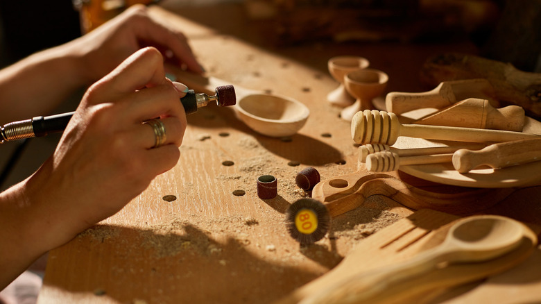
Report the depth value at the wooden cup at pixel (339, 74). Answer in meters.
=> Along the camera's viewing axis, the wooden cup at pixel (339, 74) is 0.706 m out.
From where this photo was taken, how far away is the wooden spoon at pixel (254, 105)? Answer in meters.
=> The camera depth at the wooden spoon at pixel (254, 105) is 0.668 m.
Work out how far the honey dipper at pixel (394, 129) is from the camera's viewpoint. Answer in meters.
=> Looking through the camera, the honey dipper at pixel (394, 129) is about 0.530 m away.
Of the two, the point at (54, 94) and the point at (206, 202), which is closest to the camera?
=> Comparing the point at (54, 94) with the point at (206, 202), the nearer to the camera is the point at (206, 202).
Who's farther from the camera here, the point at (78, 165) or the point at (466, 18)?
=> Depth comparison of the point at (78, 165) and the point at (466, 18): the farther is the point at (466, 18).
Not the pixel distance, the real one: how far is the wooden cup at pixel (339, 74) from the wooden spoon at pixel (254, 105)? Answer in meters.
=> The straight-line distance between the wooden cup at pixel (339, 74) and the wooden spoon at pixel (254, 105) is 0.099 m.
